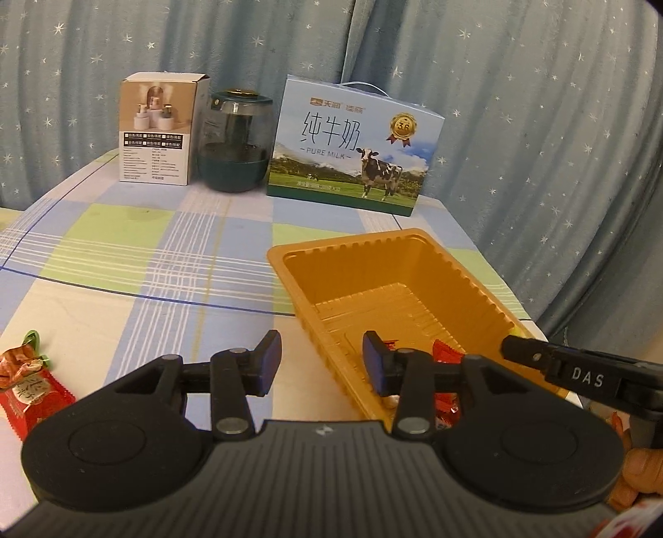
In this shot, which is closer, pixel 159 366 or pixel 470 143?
pixel 159 366

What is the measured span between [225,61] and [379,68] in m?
0.351

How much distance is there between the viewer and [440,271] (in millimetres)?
354

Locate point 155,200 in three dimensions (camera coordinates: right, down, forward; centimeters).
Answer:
(-26.4, -9.7, 42.8)

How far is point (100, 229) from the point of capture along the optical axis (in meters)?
0.340

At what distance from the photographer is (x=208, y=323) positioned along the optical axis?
0.927 feet

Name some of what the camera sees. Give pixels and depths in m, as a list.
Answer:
- bench (136, 256): 0.324 m

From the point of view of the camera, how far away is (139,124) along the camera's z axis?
0.404 metres

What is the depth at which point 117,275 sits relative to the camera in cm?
29.3

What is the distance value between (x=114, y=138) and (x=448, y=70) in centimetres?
83.7

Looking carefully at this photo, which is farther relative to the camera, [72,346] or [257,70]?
[257,70]

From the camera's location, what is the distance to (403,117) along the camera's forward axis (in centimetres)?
46.0

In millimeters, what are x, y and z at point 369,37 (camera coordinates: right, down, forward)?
(104, -516, 566)

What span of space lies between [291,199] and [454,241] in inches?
12.13

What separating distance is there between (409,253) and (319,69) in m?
0.410

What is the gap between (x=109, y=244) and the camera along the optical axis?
12.78 inches

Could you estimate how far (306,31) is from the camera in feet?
1.557

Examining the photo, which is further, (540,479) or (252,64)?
(252,64)
